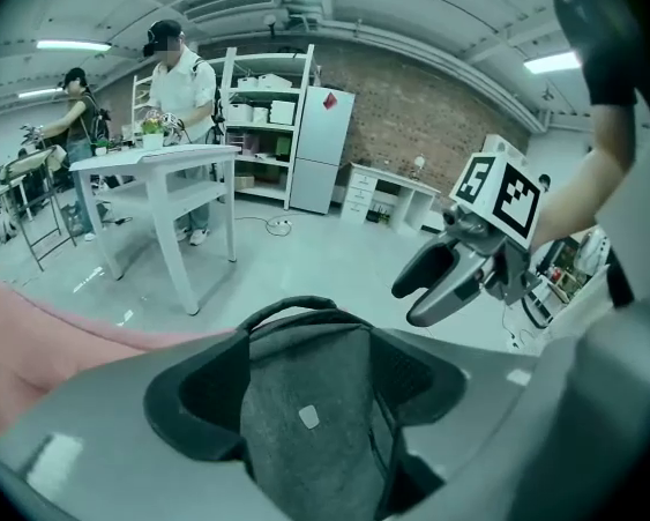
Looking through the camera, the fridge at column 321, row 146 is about 1.77 m away.
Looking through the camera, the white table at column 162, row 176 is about 0.39 m away.
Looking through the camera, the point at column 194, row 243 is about 1.21 m away.
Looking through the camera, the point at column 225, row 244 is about 1.34 m away.
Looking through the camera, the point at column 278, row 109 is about 1.51 m away.
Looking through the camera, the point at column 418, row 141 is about 2.12 m away.
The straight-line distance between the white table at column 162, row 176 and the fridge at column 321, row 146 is 1.81 m.
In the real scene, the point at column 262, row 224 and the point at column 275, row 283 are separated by 0.87 m, point to point.
